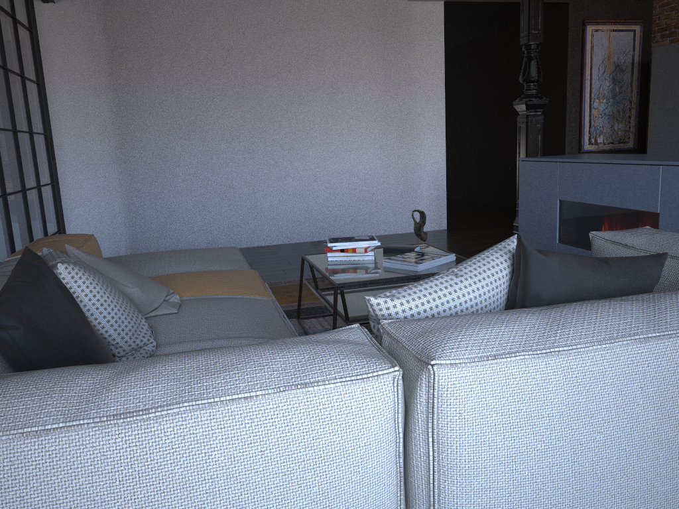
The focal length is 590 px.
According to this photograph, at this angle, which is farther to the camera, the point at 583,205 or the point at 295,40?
the point at 295,40

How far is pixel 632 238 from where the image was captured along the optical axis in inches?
79.9

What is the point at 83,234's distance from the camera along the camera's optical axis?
9.59 feet

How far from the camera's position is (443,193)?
6.55 m

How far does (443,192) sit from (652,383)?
18.2 feet

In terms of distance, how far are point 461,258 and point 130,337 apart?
176 centimetres

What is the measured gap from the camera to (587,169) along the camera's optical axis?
143 inches

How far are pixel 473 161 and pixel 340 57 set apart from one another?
12.2ft

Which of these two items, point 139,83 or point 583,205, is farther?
point 139,83

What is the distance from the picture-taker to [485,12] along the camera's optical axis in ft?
22.5

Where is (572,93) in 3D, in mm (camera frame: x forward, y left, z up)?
(6733, -2669, 1885)

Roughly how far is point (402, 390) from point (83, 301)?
1.07 metres

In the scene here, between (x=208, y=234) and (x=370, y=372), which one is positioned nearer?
(x=370, y=372)

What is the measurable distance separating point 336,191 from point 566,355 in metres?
5.26

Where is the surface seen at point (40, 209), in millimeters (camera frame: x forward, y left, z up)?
(4138, 2107, 346)

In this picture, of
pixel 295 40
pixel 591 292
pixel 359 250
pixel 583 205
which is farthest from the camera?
pixel 295 40

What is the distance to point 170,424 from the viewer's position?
900mm

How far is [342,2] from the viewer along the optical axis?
233 inches

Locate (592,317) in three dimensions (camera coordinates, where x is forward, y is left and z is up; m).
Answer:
(1.17, -0.50, -0.12)

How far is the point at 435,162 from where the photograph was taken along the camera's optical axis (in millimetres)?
6459

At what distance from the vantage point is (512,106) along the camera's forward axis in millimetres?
7843

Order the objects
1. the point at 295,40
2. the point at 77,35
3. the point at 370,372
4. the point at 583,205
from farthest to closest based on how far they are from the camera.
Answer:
the point at 295,40, the point at 77,35, the point at 583,205, the point at 370,372

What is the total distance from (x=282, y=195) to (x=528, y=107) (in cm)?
264
